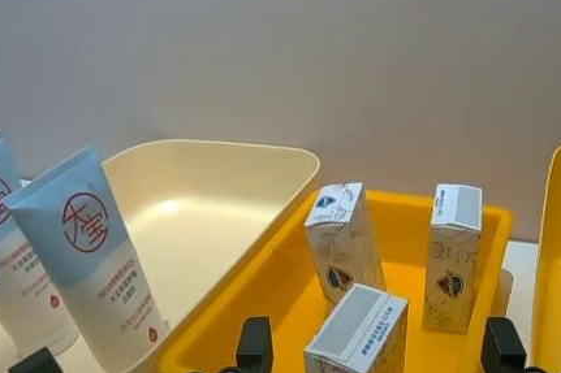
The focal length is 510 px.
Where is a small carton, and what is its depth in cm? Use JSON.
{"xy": [354, 358], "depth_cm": 25.3}
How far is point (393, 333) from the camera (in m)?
0.274
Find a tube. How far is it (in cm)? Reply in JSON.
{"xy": [68, 215], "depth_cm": 30.2}
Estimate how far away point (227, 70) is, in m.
0.531
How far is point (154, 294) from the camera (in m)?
0.482
